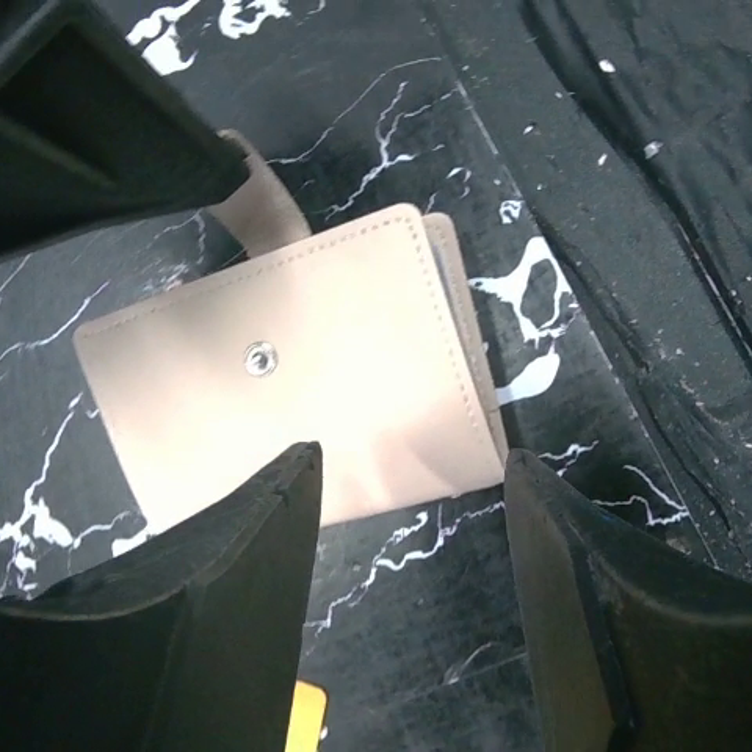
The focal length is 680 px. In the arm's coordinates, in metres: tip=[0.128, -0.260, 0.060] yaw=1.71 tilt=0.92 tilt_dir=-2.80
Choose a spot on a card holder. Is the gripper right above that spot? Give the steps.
Card holder: pixel (314, 345)
Where the gripper would land: (443, 449)
Gap right in the image ≈ -0.034 m
Gap up in the image ≈ 0.028 m
Image right, in the arm's axes = (cos(yaw), sin(yaw)) = (cos(1.71), sin(1.71)) = (-0.139, 0.990)
Image up, in the arm's axes = (-sin(yaw), cos(yaw)) = (-0.990, -0.139)
Move = gap right * image right + gap up * image up = -0.034 * (-0.139, 0.990) + 0.028 * (-0.990, -0.139) = (-0.023, -0.038) m
Goal = tip + move = (0.128, -0.260) + (-0.023, -0.038) = (0.105, -0.298) m
Length of the move = sqrt((-0.023)^2 + (-0.038)^2) = 0.044 m
Lined up (within 0.02 m)? 0.044 >= 0.02, so no
